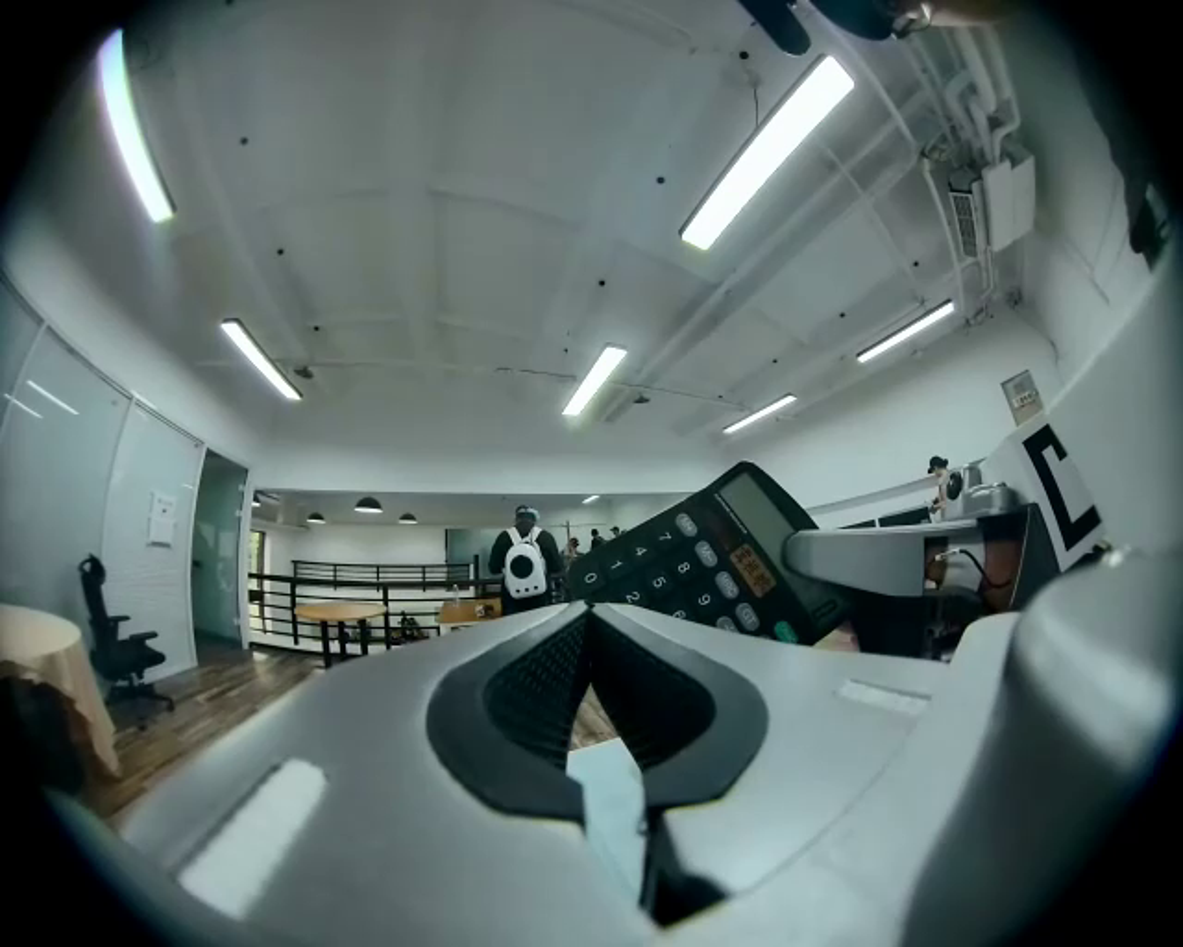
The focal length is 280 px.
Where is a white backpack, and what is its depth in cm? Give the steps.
Position in the image: (524, 574)
Edge pixels: (524, 537), (524, 598)
Size in the image = 598 - 537 = 61 px
Actual size ≈ 47.6 cm
Depth = focal length * actual size / size in the image = 280 * 47.6 / 61 = 218.5 cm
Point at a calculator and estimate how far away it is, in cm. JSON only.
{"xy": [708, 561], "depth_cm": 14.2}
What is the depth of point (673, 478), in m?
5.125
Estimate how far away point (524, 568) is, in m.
2.053
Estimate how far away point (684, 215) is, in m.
1.684
